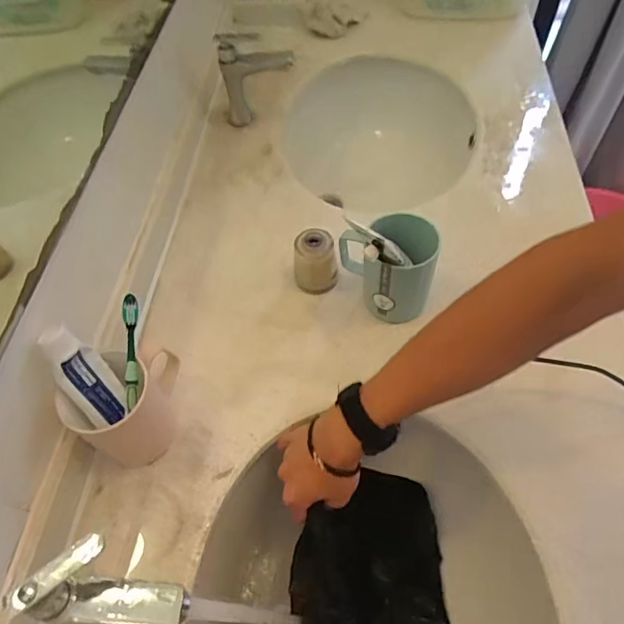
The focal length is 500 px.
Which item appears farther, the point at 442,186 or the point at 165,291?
the point at 442,186

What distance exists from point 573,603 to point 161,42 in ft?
2.835

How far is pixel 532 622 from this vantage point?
1.780ft

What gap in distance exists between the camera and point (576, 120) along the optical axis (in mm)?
1302

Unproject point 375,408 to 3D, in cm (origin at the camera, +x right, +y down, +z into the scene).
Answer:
(5.3, 8.1, 41.8)

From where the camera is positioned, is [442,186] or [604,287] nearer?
[604,287]

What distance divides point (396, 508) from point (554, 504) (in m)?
0.196

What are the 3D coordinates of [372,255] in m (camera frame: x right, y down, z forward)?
(0.056, -0.053, 0.473)

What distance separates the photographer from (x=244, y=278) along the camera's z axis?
65.1cm

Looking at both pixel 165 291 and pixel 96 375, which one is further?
pixel 165 291

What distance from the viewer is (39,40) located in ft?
3.690

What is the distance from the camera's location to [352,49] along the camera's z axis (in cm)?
101.4

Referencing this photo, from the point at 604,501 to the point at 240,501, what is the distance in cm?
40.3

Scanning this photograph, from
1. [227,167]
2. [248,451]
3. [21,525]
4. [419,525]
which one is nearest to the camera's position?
[21,525]

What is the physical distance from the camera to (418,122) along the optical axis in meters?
0.925

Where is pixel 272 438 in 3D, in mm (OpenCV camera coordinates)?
(-43, 135, 531)

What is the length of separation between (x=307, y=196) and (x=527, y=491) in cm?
47.5

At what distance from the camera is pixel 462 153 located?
92.1 centimetres

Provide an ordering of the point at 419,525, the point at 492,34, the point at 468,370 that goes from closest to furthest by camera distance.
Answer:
the point at 468,370, the point at 419,525, the point at 492,34

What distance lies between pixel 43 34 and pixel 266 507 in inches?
44.23

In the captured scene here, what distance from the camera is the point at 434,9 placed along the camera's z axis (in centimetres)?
101.7

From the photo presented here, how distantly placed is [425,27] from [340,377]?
0.827m

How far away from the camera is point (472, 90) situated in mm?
1240
